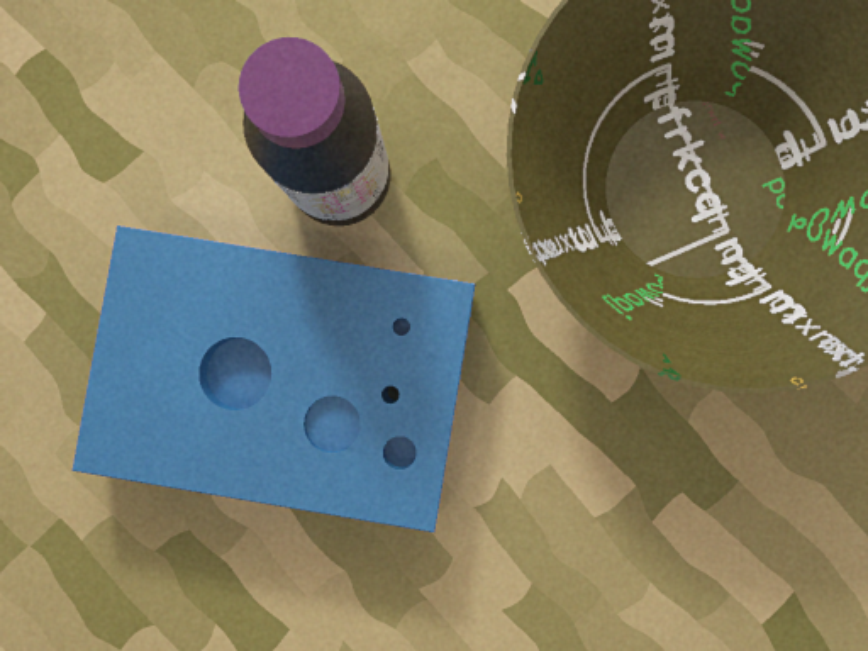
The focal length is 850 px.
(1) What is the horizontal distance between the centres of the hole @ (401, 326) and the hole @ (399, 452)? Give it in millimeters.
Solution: 49
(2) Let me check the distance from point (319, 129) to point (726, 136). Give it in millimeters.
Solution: 192
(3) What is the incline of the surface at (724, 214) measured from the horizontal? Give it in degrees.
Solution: 0
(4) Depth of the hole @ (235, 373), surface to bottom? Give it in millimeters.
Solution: 11
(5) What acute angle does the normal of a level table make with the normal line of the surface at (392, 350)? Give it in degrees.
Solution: 0
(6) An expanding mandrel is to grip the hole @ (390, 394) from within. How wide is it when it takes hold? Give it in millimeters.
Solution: 7
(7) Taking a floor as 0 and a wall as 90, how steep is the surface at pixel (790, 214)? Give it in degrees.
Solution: 53
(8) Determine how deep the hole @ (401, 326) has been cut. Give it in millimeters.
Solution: 8
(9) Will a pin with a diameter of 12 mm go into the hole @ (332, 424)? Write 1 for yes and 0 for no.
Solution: 1
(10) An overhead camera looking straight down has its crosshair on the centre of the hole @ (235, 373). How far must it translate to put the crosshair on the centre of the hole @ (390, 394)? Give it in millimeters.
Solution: 61
